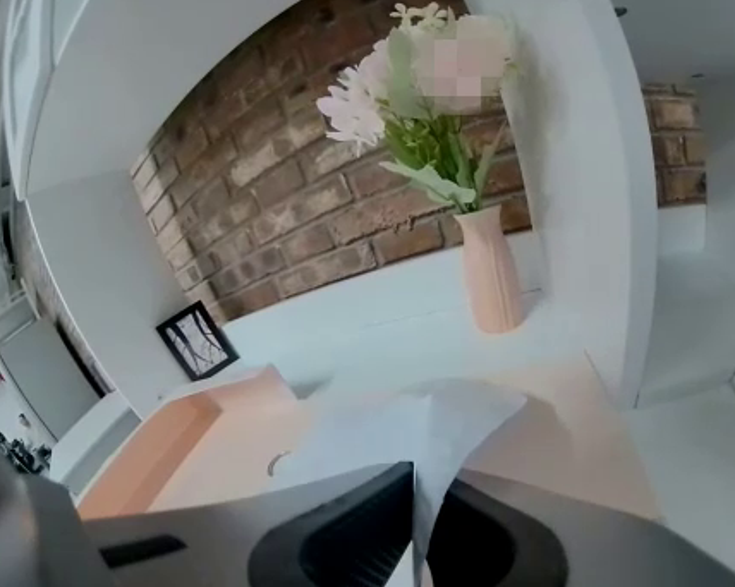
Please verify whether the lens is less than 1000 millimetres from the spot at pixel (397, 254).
yes
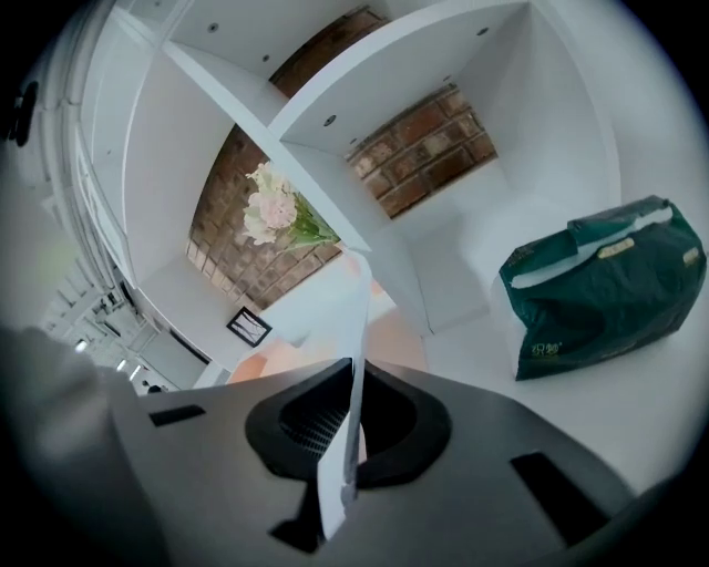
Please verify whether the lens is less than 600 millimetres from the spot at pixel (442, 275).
yes
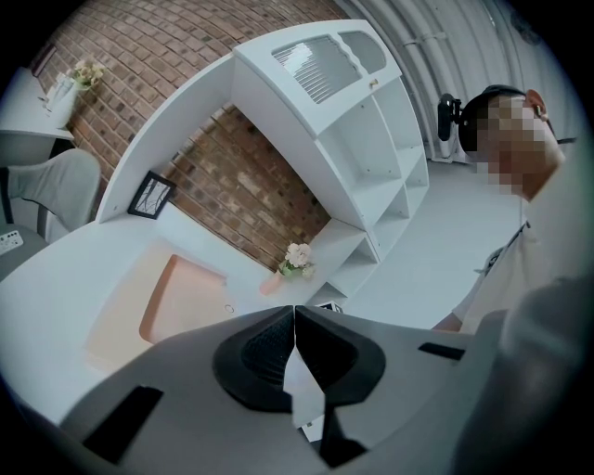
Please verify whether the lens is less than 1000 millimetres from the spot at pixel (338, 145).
yes
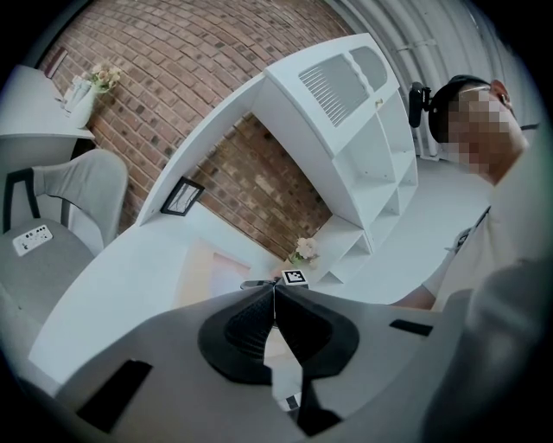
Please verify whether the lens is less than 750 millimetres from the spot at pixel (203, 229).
yes
